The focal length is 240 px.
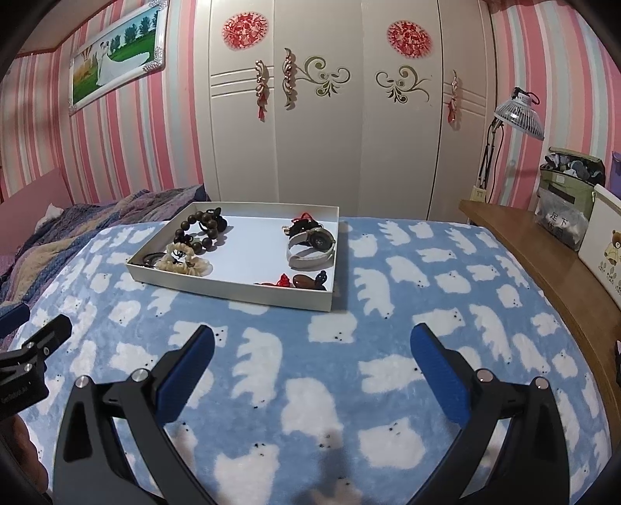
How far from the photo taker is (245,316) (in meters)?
0.285

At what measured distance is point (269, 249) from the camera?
40.7 centimetres

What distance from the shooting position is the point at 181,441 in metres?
0.147

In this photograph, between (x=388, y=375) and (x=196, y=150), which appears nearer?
(x=388, y=375)

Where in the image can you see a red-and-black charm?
(304,225)

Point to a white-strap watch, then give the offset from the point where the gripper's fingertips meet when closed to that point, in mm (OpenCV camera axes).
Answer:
[311,249], offset (0, -47, 279)

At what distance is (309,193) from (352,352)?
1033 mm

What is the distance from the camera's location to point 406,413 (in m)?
0.179

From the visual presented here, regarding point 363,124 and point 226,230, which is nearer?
point 226,230

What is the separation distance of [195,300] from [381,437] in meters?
0.283

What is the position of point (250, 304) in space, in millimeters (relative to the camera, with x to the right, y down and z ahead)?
(-79, 65, 303)

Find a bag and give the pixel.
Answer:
[567,199]

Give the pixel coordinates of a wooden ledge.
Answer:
[543,272]

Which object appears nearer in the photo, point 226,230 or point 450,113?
point 226,230

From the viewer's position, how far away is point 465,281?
1.073 ft

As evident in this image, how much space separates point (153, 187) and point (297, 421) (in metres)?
2.209

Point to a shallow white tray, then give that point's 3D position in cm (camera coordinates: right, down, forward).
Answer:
[233, 286], at (-9.7, 3.9, 28.9)

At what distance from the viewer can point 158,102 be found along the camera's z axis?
1320 millimetres

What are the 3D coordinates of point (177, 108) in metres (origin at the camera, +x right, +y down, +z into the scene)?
(-1.033, -1.131, 1.374)

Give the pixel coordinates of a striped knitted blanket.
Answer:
(77, 218)

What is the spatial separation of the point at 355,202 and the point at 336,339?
1041 millimetres

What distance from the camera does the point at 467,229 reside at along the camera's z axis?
47.7cm

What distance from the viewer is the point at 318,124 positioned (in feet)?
3.246
